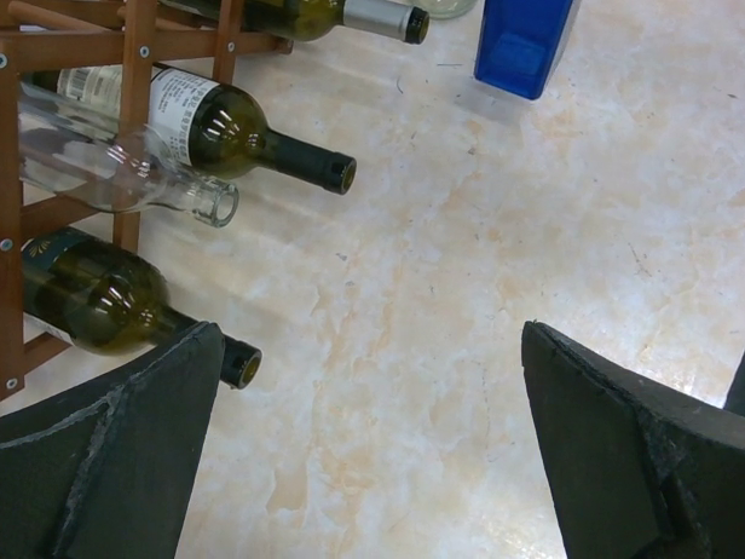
With x increasing rightward, is the step dx from the image centre to the wine rack at (98, 44) positive?
no
Nudging the wine rack at (98, 44) so it sits nearer the image's vertical centre line means moving it which way, left or right?
right
